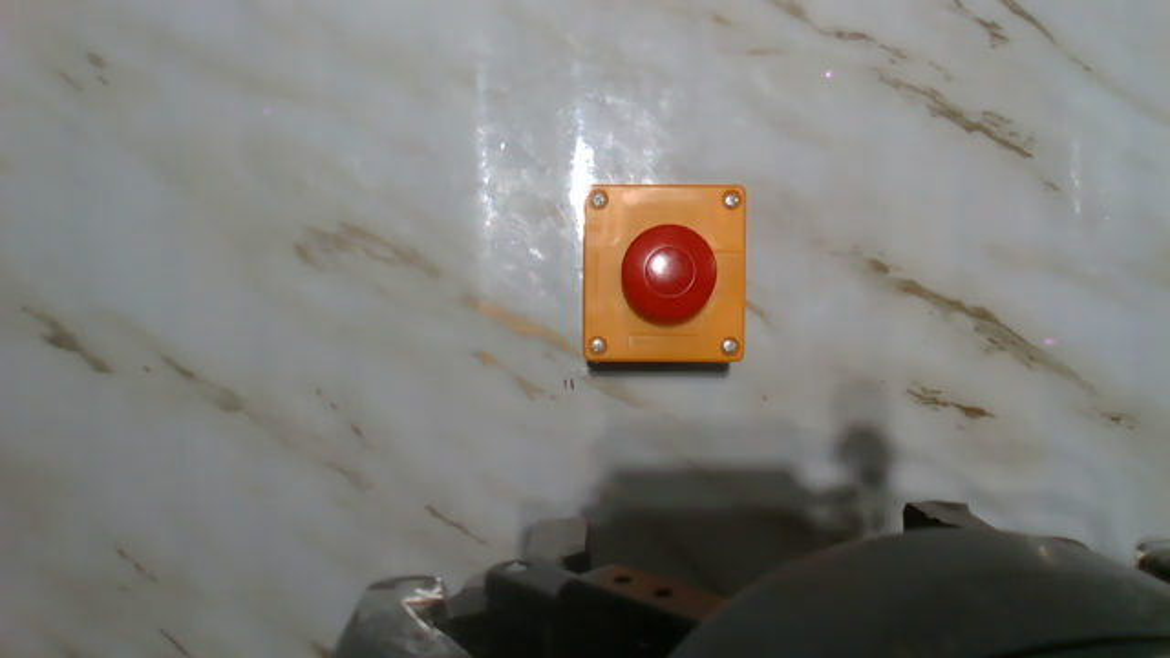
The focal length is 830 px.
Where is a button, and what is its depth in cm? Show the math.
Location: (668, 264)
Edges: (669, 225), (669, 322)
Size in pixels = 322 − 225 = 97 px
Actual size ≈ 4.1 cm
Depth = focal length × actual size ÷ size in pixels = 830 × 4.1 ÷ 97 = 35.1 cm
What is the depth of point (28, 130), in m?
0.43
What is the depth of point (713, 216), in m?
0.37
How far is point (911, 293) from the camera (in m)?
0.43
